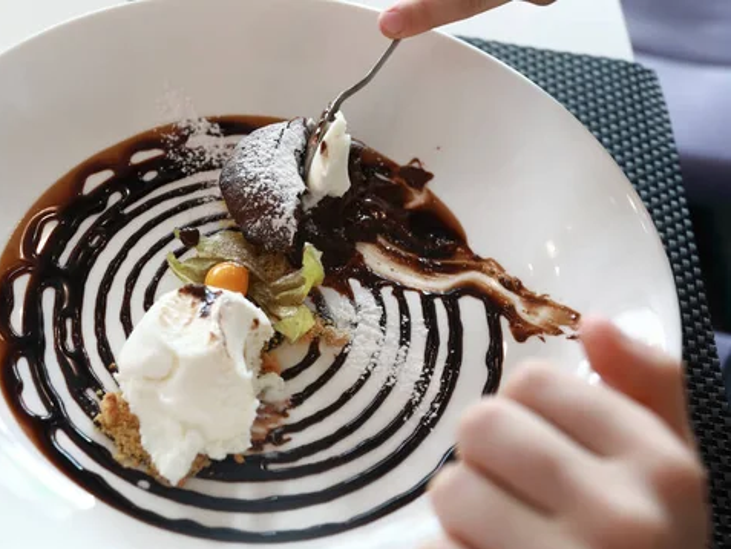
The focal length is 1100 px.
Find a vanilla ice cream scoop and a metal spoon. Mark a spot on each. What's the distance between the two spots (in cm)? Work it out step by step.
Vanilla ice cream scoop: pixel (195, 376), depth ≈ 34.0 cm
Metal spoon: pixel (337, 105), depth ≈ 40.3 cm
Gap in the image plane ≈ 10.7 cm
Depth gap = 40.3 - 34.0 = 6.3 cm
Straight-line distance = √(gap in the image plane² + depth gap²) = √(10.7² + 6.3²) = 12.4 cm
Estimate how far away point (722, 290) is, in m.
0.431
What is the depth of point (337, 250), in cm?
40.1
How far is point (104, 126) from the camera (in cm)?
40.9
